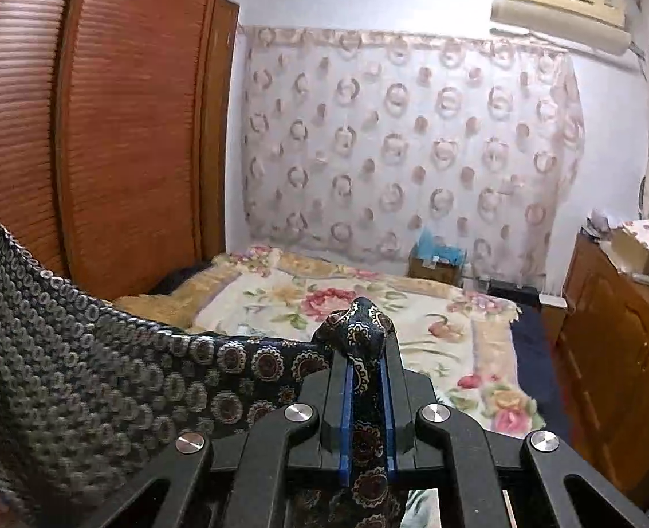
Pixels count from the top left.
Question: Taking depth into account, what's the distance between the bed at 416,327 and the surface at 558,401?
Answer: about 0.57 meters

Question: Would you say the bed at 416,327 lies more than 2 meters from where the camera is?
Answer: no

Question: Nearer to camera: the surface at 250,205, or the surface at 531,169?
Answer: the surface at 531,169

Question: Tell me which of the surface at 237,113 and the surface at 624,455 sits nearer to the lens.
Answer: the surface at 624,455

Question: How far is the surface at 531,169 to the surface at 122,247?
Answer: about 2.09 meters

